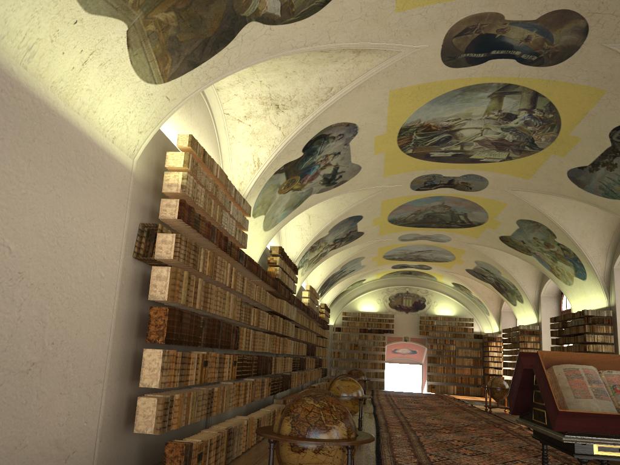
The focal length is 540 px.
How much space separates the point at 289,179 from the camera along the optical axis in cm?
1297

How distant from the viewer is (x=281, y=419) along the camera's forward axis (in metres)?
5.54

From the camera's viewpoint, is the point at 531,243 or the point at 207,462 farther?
the point at 531,243

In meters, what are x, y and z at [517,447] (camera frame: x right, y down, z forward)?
(4.72, 4.64, 12.18)

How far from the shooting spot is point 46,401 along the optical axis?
211 inches

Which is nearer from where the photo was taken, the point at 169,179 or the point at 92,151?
the point at 92,151

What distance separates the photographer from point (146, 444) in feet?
26.3

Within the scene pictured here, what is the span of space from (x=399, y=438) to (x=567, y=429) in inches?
320

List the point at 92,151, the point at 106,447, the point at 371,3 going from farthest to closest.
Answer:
the point at 371,3 → the point at 106,447 → the point at 92,151

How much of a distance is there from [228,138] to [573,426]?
8.43 metres

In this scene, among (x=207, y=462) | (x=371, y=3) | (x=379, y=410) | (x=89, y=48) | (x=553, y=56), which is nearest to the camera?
(x=89, y=48)

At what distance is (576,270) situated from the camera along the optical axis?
19.3 metres

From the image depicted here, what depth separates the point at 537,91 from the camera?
11152mm

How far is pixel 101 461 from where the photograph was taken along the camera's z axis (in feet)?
21.9

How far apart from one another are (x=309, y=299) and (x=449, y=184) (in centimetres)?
829

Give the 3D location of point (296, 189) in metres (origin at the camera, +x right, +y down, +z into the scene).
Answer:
(-0.34, -1.38, 13.89)

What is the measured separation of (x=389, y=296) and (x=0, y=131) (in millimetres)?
32882

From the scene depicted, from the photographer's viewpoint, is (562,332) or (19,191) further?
(562,332)

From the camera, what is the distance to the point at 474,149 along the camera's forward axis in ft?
47.4

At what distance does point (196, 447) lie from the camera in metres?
7.01

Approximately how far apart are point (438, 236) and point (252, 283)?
14461 millimetres

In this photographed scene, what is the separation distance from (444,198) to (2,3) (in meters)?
16.2

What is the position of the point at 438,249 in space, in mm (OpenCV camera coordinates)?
(6464, 329, 27097)
